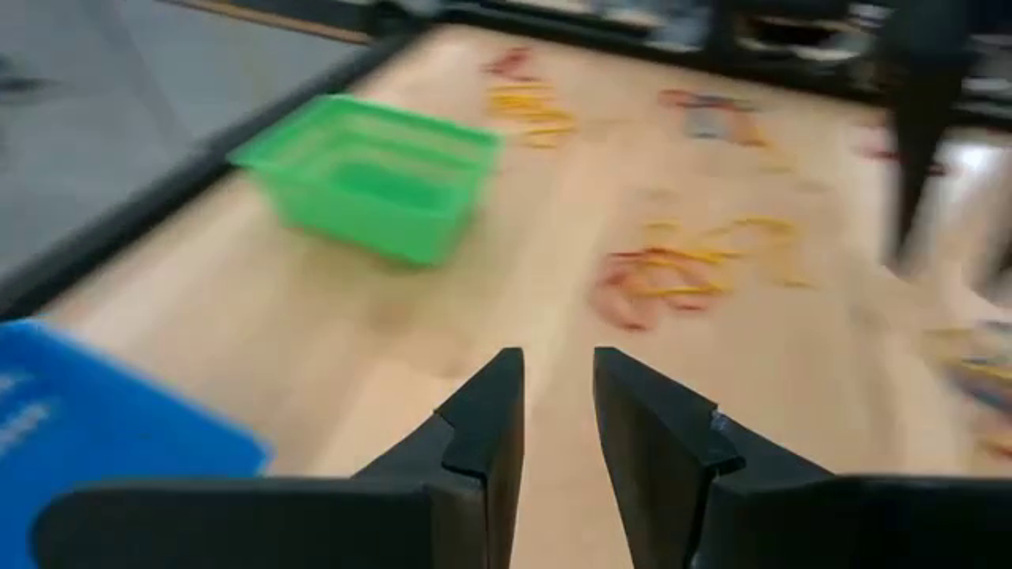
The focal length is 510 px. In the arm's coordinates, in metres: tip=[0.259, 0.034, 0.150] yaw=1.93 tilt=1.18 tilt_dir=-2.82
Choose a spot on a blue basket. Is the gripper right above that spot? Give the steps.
Blue basket: at (97, 427)
Spot straight below the gripper: below the picture
Error right in the picture ≈ -0.206 m
Error up in the picture ≈ 0.072 m
Picture right, in the arm's axes = (cos(yaw), sin(yaw)) = (cos(1.93), sin(1.93)) = (-0.352, 0.936)
Picture up, in the arm's axes = (-sin(yaw), cos(yaw)) = (-0.936, -0.352)
Move = error right * picture right + error up * picture up = -0.206 * (-0.352, 0.936) + 0.072 * (-0.936, -0.352) = (0.005, -0.218) m
New position = tip + move = (0.259, 0.034) + (0.005, -0.218) = (0.264, -0.184) m
Distance to move = sqrt(0.005^2 + (-0.218)^2) = 0.218 m
Lined up (within 0.02 m)? 0.218 >= 0.02, so no
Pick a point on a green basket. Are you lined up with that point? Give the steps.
Green basket: at (370, 171)
Spot straight below the gripper: below the picture
Error right in the picture ≈ -0.116 m
Error up in the picture ≈ 0.312 m
Picture right, in the arm's axes = (cos(yaw), sin(yaw)) = (cos(1.93), sin(1.93)) = (-0.352, 0.936)
Picture up, in the arm's axes = (-sin(yaw), cos(yaw)) = (-0.936, -0.352)
Move = error right * picture right + error up * picture up = -0.116 * (-0.352, 0.936) + 0.312 * (-0.936, -0.352) = (-0.251, -0.218) m
New position = tip + move = (0.259, 0.034) + (-0.251, -0.218) = (0.008, -0.184) m
Distance to move = sqrt((-0.251)^2 + (-0.218)^2) = 0.332 m
Lined up (within 0.02 m)? 0.332 >= 0.02, so no
